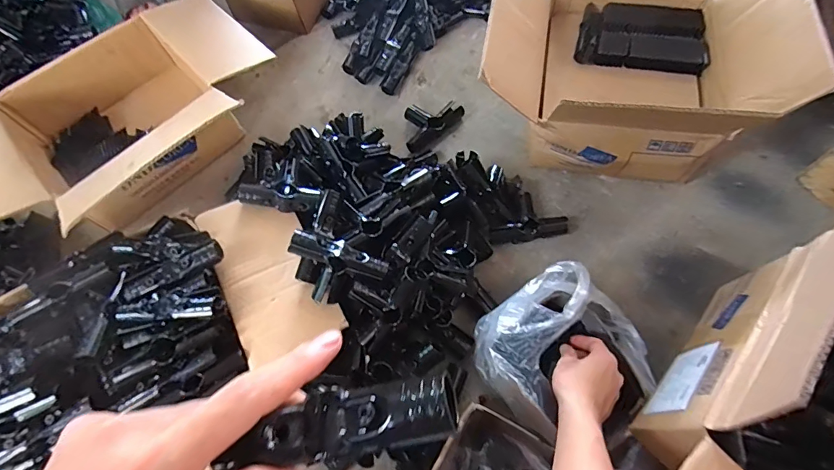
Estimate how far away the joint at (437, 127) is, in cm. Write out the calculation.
Edges: (403, 114), (464, 114)
Physical size ≈ 12.0 cm
Apparent size = 464 - 403 = 61 px
Focal length ≈ 440 px
Depth = focal length × physical size / apparent size = 440 × 12.0 / 61 = 86.6 cm
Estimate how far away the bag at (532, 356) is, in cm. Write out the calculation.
Edges: (511, 295), (626, 430)
Physical size ≈ 24.3 cm
Apparent size = √((626 - 511)² + (430 - 295)²) = 177 px
Depth = focal length × physical size / apparent size = 440 × 24.3 / 177 = 60.4 cm
